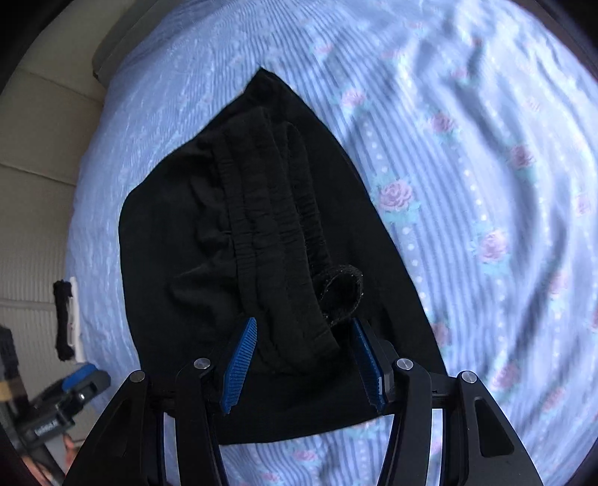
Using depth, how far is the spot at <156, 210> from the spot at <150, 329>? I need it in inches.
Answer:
Roughly 4.6 in
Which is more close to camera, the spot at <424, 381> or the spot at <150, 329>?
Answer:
The spot at <424, 381>
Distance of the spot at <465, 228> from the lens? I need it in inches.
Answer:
Roughly 4.1 in
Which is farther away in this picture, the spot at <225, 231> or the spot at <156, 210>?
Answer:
The spot at <156, 210>
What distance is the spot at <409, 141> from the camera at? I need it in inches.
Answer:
Roughly 4.7 in
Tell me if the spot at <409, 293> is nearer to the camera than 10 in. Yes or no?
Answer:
Yes
